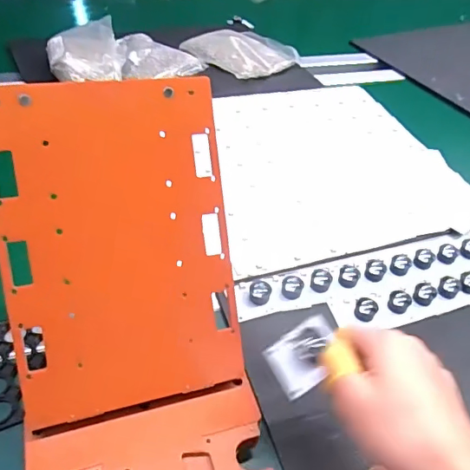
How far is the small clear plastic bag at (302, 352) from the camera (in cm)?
35.4
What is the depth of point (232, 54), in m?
0.905
